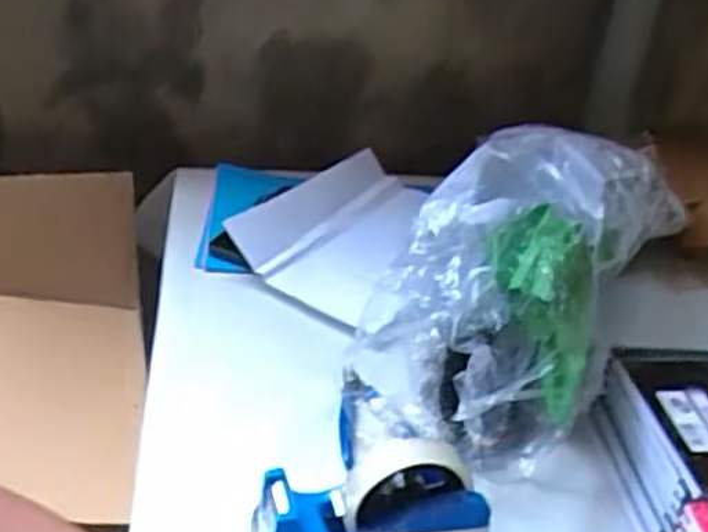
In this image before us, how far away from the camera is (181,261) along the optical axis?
91.9 centimetres

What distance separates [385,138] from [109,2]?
0.440 meters

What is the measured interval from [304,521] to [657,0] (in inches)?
36.51

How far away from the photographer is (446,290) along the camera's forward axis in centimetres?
61.6

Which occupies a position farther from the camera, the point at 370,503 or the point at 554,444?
the point at 554,444

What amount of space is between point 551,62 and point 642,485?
71.7 centimetres

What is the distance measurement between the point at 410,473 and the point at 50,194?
1.898 ft

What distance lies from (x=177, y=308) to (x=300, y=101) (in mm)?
406

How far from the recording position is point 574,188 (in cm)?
79.2

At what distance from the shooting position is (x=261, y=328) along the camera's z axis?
0.856 meters

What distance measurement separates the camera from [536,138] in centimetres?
86.2

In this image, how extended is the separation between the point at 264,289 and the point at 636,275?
43.2 centimetres

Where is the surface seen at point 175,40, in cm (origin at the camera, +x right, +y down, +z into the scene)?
(-23.4, -29.6, 108.5)

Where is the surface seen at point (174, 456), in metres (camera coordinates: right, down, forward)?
(-0.184, 0.194, 0.867)

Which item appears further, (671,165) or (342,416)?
(671,165)

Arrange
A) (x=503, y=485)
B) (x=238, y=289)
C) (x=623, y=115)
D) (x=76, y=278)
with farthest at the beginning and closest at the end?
(x=623, y=115), (x=76, y=278), (x=238, y=289), (x=503, y=485)

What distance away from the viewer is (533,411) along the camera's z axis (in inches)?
26.92

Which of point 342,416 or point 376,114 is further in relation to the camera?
point 376,114

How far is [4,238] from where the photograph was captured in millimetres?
956

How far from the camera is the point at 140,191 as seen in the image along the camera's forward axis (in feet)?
3.948

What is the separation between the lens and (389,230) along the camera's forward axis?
3.307 ft

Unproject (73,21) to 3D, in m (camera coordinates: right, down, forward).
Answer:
(-0.355, -0.310, 1.043)

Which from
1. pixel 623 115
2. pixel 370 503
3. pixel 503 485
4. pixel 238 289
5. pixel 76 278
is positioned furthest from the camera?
pixel 623 115
